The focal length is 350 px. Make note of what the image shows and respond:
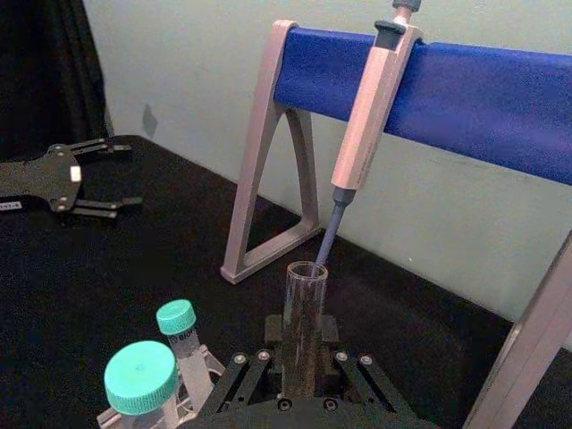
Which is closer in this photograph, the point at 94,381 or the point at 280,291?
the point at 94,381

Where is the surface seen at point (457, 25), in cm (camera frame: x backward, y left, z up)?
(-32.1, -15.9, 17.4)

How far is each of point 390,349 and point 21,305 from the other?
384mm

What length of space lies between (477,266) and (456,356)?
108 millimetres

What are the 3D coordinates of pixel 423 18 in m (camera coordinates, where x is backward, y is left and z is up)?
(-0.337, -0.135, 0.190)

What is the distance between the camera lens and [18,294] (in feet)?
1.26

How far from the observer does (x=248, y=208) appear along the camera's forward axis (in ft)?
1.24

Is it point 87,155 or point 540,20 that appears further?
point 87,155

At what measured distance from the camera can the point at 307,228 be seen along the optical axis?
492 millimetres

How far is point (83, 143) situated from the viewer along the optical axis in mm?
370

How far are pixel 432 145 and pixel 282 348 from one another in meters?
0.18

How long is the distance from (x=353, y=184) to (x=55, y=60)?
0.86m

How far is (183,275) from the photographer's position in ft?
1.38

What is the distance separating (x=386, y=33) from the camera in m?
0.23

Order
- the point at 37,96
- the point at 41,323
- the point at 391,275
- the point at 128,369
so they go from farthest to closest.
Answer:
the point at 37,96, the point at 391,275, the point at 41,323, the point at 128,369

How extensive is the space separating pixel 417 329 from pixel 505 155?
0.21 metres

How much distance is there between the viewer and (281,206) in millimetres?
569

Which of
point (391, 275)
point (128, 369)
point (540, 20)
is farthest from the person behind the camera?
point (391, 275)

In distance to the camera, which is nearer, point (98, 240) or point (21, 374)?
point (21, 374)

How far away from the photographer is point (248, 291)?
0.40 metres

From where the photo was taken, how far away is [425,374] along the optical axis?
0.32 meters

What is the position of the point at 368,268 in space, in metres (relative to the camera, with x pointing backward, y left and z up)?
(-0.446, -0.107, -0.068)

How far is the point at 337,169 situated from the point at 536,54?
0.457ft
